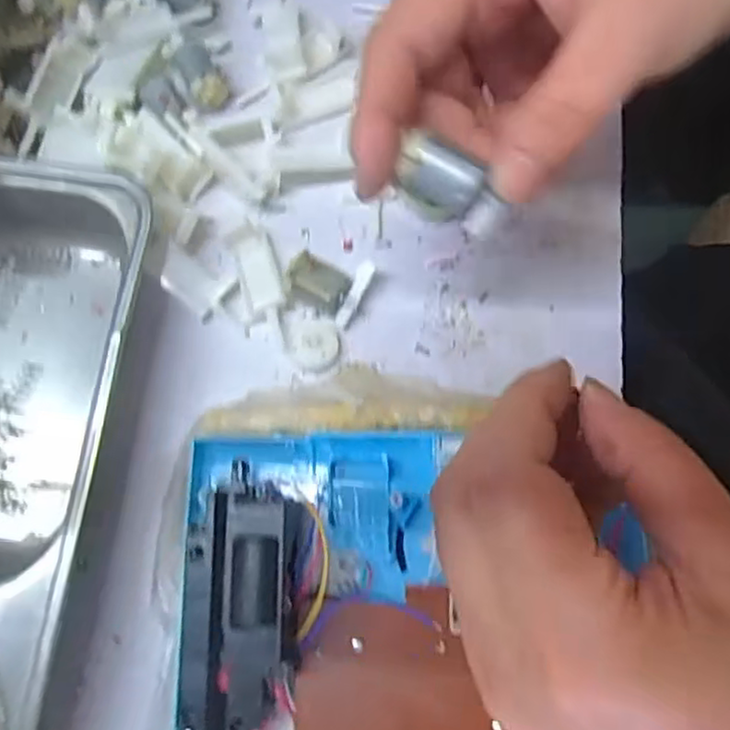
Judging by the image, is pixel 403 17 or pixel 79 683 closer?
pixel 403 17

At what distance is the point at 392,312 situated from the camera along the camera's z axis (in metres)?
0.303

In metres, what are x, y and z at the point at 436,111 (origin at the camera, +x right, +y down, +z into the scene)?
(0.022, -0.078, 0.208)

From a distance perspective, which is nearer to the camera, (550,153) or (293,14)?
(550,153)

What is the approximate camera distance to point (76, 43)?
31.2 cm

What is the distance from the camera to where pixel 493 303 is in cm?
30.1

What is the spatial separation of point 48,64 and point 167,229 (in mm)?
97

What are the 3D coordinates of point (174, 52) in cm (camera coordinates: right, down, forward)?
(-9.0, -14.8, 32.0)

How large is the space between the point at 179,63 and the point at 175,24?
0.056 feet

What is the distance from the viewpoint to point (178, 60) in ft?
1.057

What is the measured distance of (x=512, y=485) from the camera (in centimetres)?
14.9

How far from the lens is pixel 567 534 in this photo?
14.4 centimetres

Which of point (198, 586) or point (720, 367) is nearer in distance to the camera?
point (198, 586)

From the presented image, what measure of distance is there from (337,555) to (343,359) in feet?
0.288

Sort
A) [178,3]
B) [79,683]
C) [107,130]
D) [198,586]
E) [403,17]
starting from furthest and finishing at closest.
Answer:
[178,3], [107,130], [79,683], [198,586], [403,17]

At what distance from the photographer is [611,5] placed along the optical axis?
0.589ft

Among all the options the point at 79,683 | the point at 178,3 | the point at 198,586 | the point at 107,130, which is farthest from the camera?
the point at 178,3

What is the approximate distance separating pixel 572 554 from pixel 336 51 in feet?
0.898

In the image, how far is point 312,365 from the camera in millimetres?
295

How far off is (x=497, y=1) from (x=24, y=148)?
0.714 feet

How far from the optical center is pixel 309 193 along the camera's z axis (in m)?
0.317

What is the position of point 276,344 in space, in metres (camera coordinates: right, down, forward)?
(-0.039, -0.009, 0.298)

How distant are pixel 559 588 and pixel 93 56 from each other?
303 millimetres
